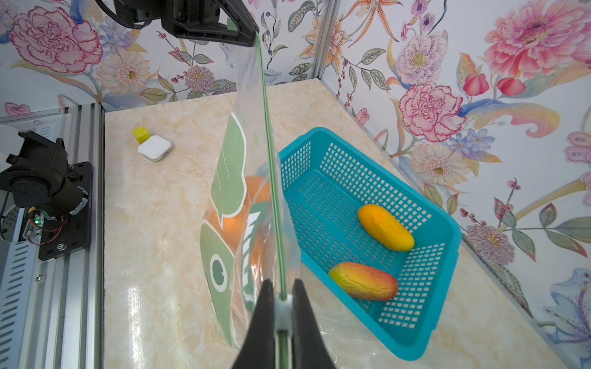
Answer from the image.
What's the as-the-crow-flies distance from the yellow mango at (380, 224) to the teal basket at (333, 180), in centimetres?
~15.1 cm
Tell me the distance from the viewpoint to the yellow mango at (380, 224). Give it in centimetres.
~42.6 cm
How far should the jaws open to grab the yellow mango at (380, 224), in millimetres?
~57 mm
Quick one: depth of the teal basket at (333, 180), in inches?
~20.7 in
